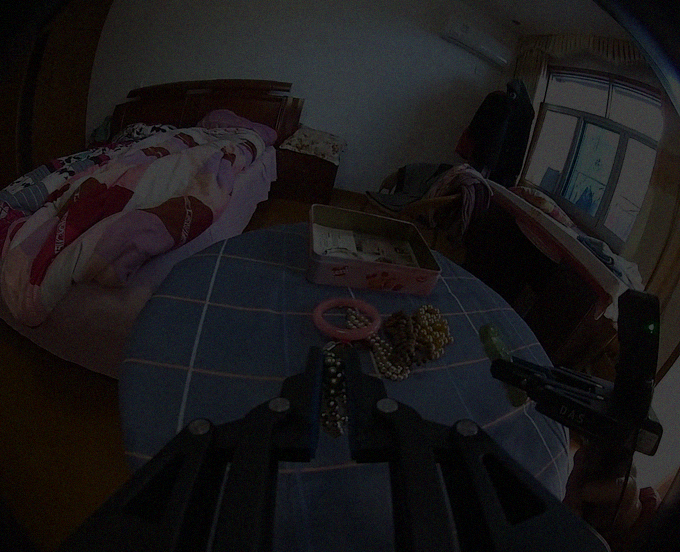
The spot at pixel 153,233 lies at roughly 46.4 cm from the camera.
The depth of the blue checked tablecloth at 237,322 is 26.4 cm.
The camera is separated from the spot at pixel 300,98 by 180.2 cm.
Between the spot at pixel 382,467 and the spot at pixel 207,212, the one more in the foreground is the spot at pixel 382,467.
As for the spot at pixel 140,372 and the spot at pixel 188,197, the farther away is the spot at pixel 188,197.
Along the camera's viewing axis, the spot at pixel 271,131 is 176.2 cm out.
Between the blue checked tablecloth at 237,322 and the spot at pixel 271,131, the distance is 201.2 cm.
